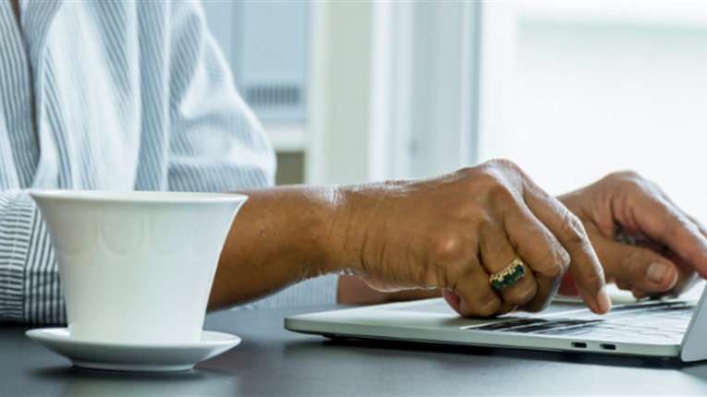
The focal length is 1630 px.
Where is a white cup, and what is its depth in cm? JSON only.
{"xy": [138, 260], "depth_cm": 78.6}
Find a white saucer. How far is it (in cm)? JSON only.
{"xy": [133, 352], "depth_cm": 78.3}
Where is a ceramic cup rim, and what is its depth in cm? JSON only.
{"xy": [138, 197], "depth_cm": 78.9}
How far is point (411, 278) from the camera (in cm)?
101.8
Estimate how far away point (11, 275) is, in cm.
107.8
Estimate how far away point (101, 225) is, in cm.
78.1
